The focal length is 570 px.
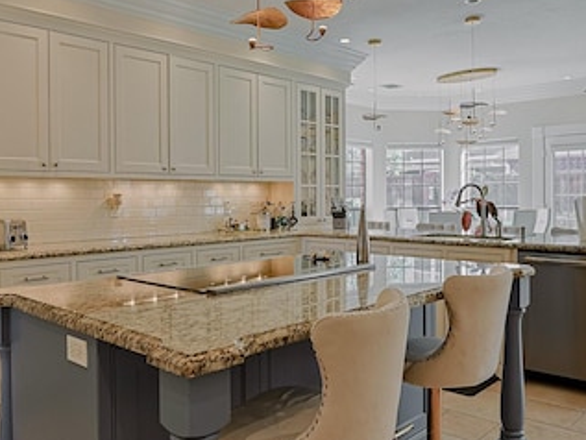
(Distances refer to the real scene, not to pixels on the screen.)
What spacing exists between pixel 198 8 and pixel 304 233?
84.8 inches

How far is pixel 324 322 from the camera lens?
1.38 meters

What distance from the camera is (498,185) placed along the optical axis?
9416mm

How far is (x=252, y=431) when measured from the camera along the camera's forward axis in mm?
1596

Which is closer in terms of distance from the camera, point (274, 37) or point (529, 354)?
point (529, 354)

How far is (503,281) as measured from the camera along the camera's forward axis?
7.02 ft

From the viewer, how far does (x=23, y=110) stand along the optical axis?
3.81 m

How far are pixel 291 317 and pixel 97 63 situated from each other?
329cm

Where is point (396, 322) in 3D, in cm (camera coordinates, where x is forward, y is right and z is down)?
(151, 27, 27)

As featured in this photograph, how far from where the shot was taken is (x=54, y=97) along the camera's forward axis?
3.97m

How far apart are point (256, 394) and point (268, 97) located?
12.8ft

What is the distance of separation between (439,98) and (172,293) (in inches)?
329

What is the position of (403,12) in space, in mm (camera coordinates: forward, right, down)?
(4941, 963, -1806)

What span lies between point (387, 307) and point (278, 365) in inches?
31.2

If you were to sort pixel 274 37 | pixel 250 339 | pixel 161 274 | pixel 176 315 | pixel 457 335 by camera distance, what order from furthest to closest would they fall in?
pixel 274 37, pixel 161 274, pixel 457 335, pixel 176 315, pixel 250 339

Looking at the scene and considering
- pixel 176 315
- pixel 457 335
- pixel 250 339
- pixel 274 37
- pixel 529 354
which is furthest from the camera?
pixel 274 37

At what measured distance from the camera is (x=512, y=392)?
2678 millimetres

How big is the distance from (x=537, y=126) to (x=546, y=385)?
593 cm

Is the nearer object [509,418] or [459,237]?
[509,418]

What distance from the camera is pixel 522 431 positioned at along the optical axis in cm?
269

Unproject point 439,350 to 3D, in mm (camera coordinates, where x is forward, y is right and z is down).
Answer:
(2161, 550, 489)

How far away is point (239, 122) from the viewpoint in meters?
5.25

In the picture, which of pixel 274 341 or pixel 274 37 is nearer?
pixel 274 341
